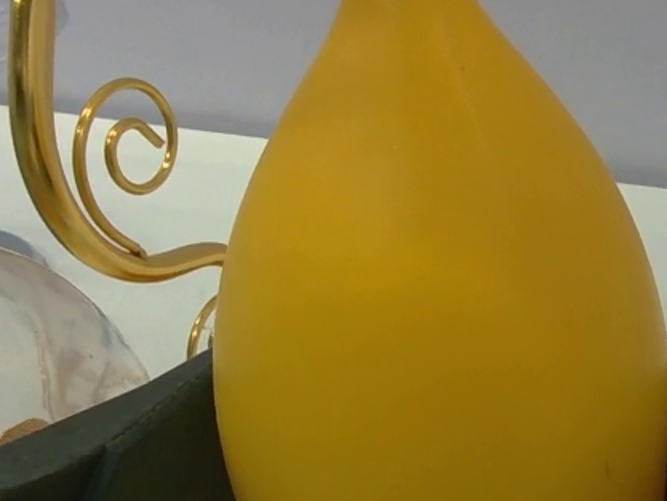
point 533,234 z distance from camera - 84 millimetres
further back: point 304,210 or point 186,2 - point 186,2
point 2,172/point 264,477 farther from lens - point 2,172
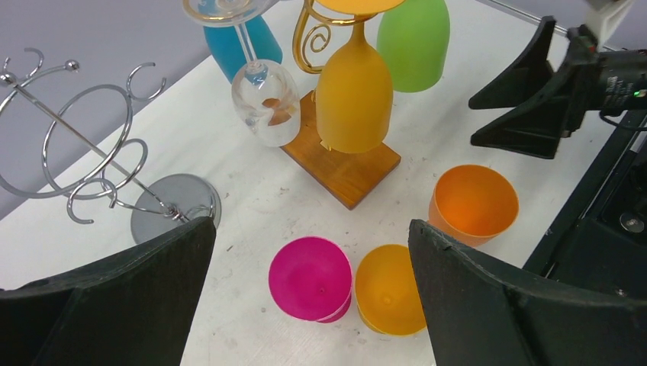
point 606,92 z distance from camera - 308 millimetres
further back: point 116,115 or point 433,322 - point 116,115
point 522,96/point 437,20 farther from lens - point 522,96
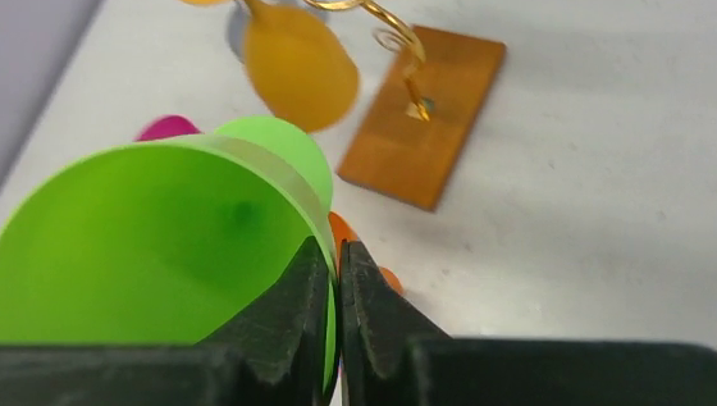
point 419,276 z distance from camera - 583 millimetres
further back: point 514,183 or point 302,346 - point 514,183
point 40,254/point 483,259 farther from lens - point 483,259
